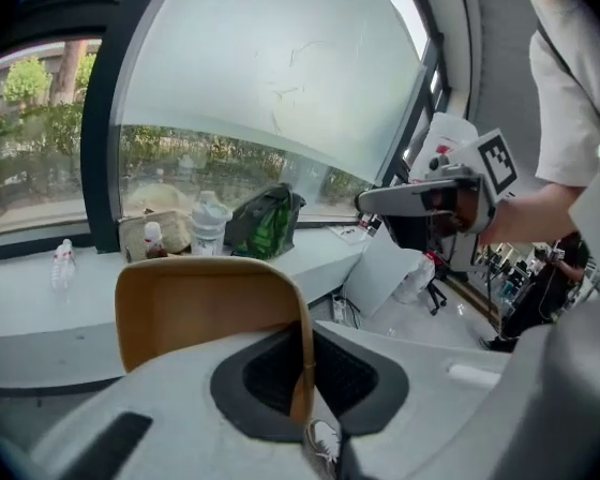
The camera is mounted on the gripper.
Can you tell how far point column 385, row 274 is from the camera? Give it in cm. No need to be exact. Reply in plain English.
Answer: Roughly 87 cm from the viewpoint.
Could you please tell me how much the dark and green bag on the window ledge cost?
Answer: I'm sorry, but the bag's price can't be told from the photo.
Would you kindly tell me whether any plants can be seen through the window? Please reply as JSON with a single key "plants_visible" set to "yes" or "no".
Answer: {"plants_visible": "yes"}
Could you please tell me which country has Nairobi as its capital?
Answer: Nairobi is the capital of Kenya.
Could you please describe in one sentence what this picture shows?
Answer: A fisheye view of an indoor room shows a brown, open container-like object in front of a white window ledge holding bottles and bags, with greenery outside and a person's arm beside a gripper-like device with a black-and-white marker on the right.
